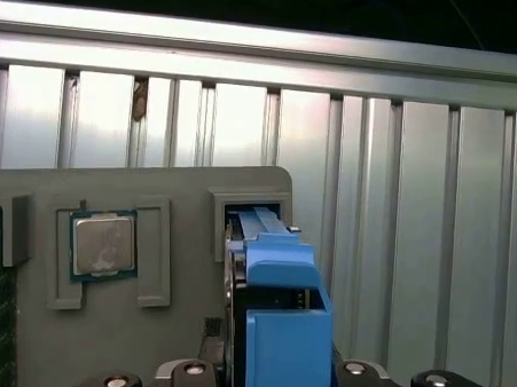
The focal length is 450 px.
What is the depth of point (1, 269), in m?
0.233
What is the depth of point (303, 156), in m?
0.281
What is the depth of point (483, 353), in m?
0.292
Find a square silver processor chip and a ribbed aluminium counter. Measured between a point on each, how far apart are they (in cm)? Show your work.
Square silver processor chip: pixel (103, 243), depth ≈ 24.7 cm
Ribbed aluminium counter: pixel (427, 224), depth ≈ 29.0 cm
Gap across the image ≈ 19.4 cm
Depth gap = 29.0 - 24.7 = 4.3 cm
Distance = √(gap across the image² + depth gap²) = √(19.4² + 4.3²) = 19.9 cm
